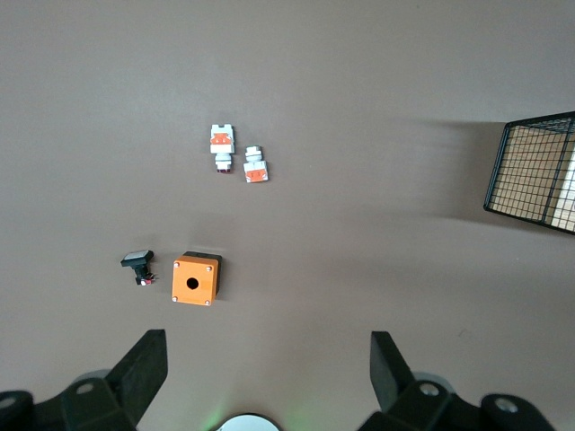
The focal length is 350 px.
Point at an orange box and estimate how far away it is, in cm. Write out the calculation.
Pixel: (197, 277)
Edges: (194, 304), (197, 256)
Apparent span = sqrt((197 - 194)^2 + (304 - 256)^2) = 48 px
True span ≈ 8.5 cm
Depth = focal length * true span / apparent span = 350 * 8.5 / 48 = 62.0 cm
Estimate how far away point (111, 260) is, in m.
0.673
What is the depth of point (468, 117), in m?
0.609
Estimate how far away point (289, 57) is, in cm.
60.0
